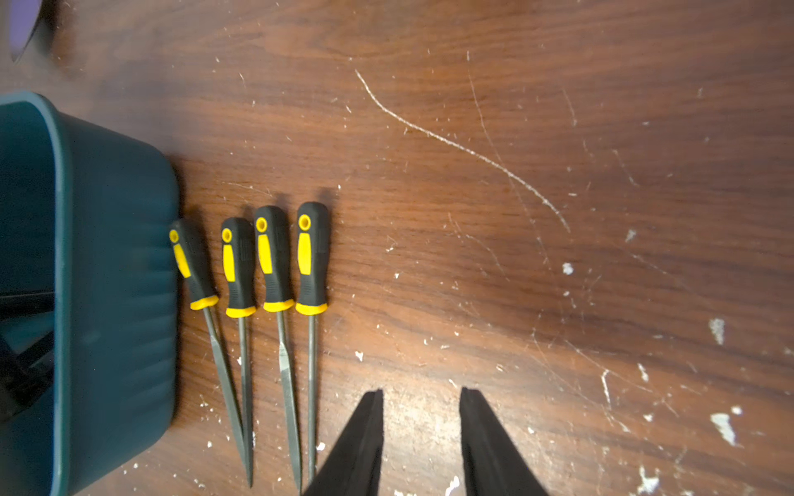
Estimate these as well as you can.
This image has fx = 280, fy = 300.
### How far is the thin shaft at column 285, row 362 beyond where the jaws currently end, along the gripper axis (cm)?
7.0 cm

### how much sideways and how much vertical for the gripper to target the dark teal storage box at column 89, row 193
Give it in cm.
Left: 19.1 cm, up: 4.3 cm

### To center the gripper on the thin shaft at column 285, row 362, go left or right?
Left

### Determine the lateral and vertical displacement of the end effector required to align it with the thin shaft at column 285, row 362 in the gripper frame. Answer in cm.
Left: 8.5 cm, down: 5.5 cm

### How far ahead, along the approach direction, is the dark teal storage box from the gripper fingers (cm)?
9.5 cm

